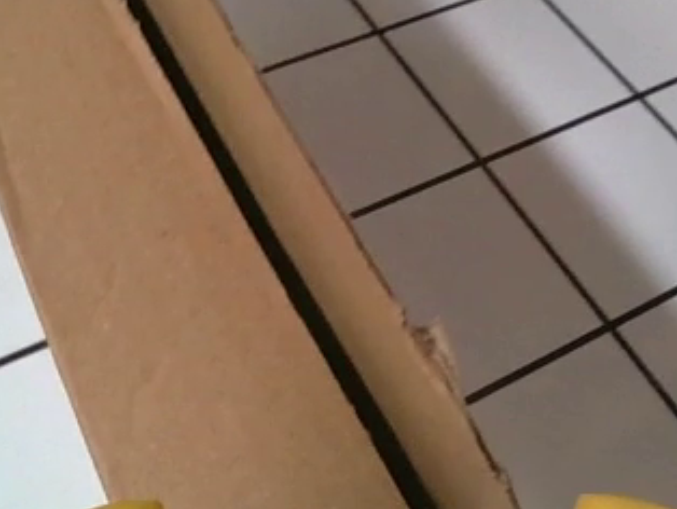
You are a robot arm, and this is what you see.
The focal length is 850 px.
The point at (544,331) or the point at (37,35), farther from camera?
the point at (544,331)
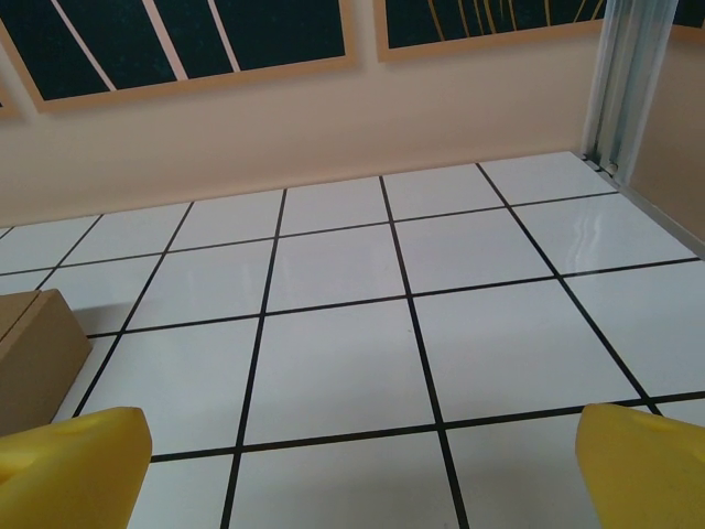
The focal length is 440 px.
The point at (58,393) or the point at (356,56), farther from camera?
the point at (356,56)
